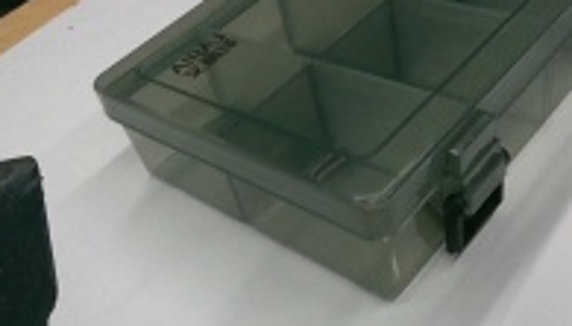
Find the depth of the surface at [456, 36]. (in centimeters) about 23.8 cm
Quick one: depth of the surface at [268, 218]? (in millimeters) about 217 mm
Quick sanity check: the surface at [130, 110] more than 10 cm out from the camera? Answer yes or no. yes
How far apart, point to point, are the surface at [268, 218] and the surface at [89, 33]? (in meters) about 0.220 m
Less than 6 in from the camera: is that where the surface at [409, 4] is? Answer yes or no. no
